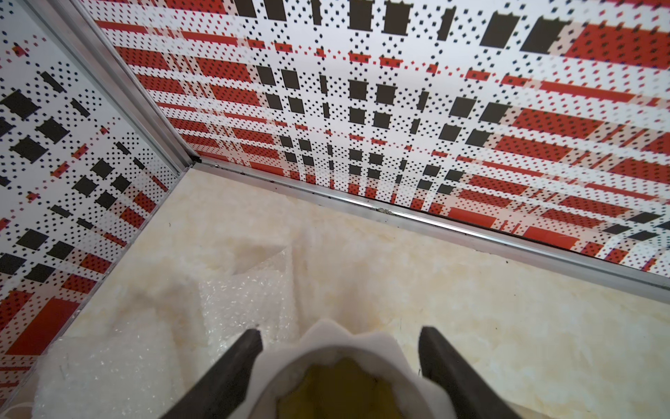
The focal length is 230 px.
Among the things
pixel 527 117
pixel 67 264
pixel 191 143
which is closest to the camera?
pixel 527 117

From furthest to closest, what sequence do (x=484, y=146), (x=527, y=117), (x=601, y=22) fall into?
(x=484, y=146), (x=527, y=117), (x=601, y=22)

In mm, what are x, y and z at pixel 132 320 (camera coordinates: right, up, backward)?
(-269, -138, -307)

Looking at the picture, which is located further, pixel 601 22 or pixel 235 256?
pixel 235 256

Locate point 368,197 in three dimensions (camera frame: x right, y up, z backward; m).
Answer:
(0.056, 0.016, -0.418)

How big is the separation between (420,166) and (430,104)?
94 mm

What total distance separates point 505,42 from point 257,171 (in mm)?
388

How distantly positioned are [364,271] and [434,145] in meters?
0.180

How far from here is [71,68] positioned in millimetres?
293

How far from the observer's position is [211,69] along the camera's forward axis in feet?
0.959

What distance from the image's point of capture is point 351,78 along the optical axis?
253 mm

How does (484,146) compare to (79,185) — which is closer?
(484,146)

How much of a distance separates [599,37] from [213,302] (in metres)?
0.449

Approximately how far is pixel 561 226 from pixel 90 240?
703mm

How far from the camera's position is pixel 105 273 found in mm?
388

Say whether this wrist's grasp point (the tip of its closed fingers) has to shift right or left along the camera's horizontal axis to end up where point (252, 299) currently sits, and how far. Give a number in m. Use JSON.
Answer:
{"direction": "left", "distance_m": 0.112}

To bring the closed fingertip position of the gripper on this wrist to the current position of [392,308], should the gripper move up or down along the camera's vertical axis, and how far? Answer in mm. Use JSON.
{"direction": "down", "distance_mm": 72}

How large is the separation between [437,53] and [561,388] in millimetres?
360

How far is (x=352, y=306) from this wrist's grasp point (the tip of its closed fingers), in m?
0.222

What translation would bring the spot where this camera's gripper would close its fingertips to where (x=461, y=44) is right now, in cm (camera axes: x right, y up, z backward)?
(10.5, 18.0, -10.4)

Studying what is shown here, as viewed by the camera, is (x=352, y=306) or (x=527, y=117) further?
(x=352, y=306)

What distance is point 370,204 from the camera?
15.86 inches

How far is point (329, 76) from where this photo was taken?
25.8 cm

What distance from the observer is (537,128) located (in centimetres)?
23.8

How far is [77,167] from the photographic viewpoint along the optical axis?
32.1 cm

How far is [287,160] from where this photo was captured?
404 mm

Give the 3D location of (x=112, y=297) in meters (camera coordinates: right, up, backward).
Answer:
(-0.307, -0.115, -0.320)
